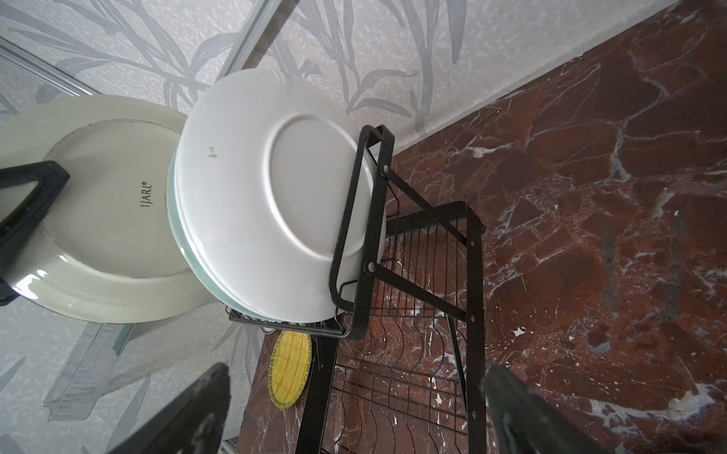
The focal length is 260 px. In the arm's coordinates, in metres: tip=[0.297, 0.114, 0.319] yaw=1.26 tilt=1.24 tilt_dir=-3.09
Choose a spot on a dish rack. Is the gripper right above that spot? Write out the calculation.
Dish rack: pixel (410, 317)
Spot straight below the gripper: (566, 411)
Offset right in the picture ≈ -0.179 m
Offset up in the picture ≈ 0.132 m
Picture right, in the arm's axes = (cos(yaw), sin(yaw)) = (cos(1.26), sin(1.26)) = (0.306, 0.952)
Picture up, in the arm's axes = (-sin(yaw), cos(yaw)) = (-0.952, 0.306)
Move = offset right × picture right + offset up × picture up = -0.179 × (0.306, 0.952) + 0.132 × (-0.952, 0.306) = (-0.180, -0.130) m
Goal = tip + move = (0.297, 0.114) + (-0.180, -0.130) = (0.117, -0.016) m
Distance to move = √((-0.180)² + (-0.130)²) = 0.222 m
Lined up (within 0.02 m)? 0.222 ≥ 0.02, so no
